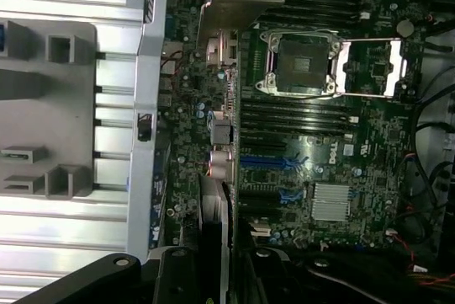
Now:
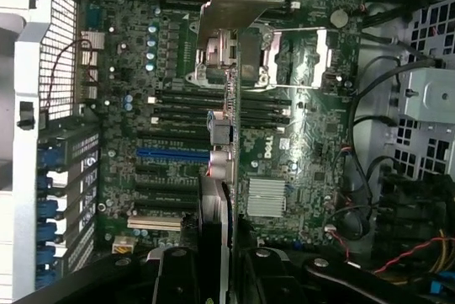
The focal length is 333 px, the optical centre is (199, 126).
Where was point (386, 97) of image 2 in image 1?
[445, 104]
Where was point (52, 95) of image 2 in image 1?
hidden
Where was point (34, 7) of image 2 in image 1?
[145, 21]
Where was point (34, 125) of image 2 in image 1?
[151, 137]
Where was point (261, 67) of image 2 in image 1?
[329, 76]
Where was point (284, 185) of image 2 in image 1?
[348, 190]
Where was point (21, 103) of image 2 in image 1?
[139, 115]
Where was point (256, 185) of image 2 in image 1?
[321, 190]
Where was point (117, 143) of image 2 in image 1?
[187, 149]
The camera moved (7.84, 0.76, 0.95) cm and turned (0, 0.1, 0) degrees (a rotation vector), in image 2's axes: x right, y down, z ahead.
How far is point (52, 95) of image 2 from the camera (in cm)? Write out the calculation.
In image 1: hidden, so can't triangulate
Depth ≈ 27.9 cm
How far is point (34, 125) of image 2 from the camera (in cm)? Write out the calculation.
In image 1: (151, 137)
Lens distortion: small
Without the rotation = (151, 137) rotated by (0, -0.1, 0) degrees = (150, 137)
Shift in x = 150 − 34 = 116 px
Pixels from centre = 150 − 199 = -49 px
Depth = (focal length × move right − pixels from centre × move ahead) / shift = (333 × 7.84 − (-49) × 0.95) / 116 = (2610.72 − (-46.55)) / 116 = 2657.27 / 116 = 22.9 cm
